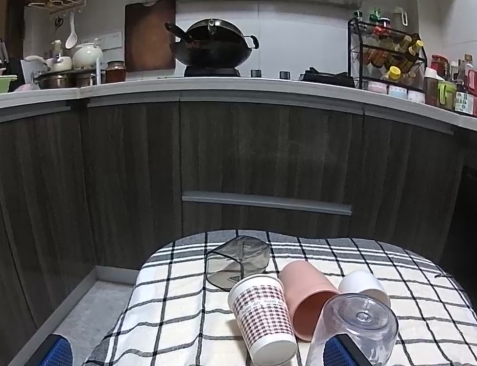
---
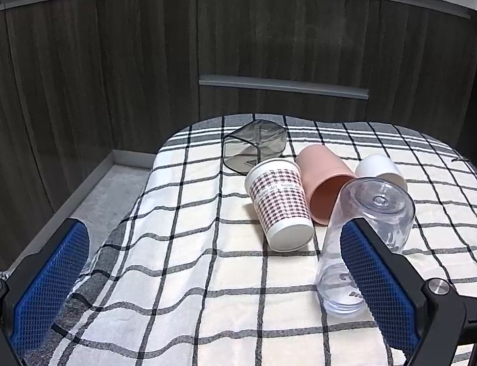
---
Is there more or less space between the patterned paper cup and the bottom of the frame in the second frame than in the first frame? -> More.
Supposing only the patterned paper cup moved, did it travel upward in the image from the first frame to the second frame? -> Yes.
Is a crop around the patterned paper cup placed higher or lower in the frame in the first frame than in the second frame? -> Lower.
